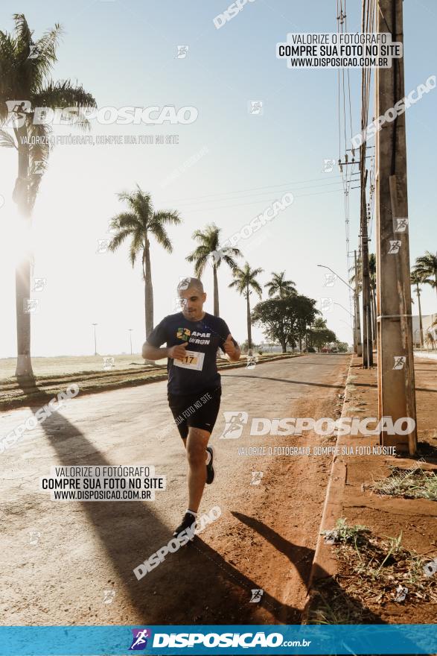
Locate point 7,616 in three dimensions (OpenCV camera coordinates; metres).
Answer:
(-1.18, 1.61, 2.55)

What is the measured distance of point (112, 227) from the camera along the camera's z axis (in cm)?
3209

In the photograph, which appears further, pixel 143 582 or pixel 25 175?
pixel 25 175

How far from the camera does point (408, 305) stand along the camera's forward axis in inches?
218

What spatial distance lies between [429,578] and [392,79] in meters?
5.63

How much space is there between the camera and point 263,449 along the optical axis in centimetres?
664

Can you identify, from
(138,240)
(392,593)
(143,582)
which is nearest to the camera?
(392,593)

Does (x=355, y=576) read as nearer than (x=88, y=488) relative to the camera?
Yes

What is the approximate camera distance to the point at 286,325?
79125mm

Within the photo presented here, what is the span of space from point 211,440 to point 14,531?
148 inches

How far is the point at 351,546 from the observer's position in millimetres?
2973

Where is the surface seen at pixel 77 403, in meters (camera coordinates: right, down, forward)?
(-3.78, 2.02, 12.20)

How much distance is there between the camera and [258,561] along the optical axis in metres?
3.18

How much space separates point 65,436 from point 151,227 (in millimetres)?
26662

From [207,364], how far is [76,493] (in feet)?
6.86

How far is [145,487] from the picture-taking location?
16.1 feet

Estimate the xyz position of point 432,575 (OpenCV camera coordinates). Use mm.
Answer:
(1214, 1407, 2598)

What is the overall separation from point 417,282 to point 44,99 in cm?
5995

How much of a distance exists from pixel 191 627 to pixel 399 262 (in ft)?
14.9

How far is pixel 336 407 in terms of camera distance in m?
10.6

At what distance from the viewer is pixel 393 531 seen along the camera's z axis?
127 inches

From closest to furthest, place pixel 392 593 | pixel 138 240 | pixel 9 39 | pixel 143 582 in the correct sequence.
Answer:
pixel 392 593
pixel 143 582
pixel 9 39
pixel 138 240

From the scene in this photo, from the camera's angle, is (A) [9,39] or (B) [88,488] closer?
(B) [88,488]
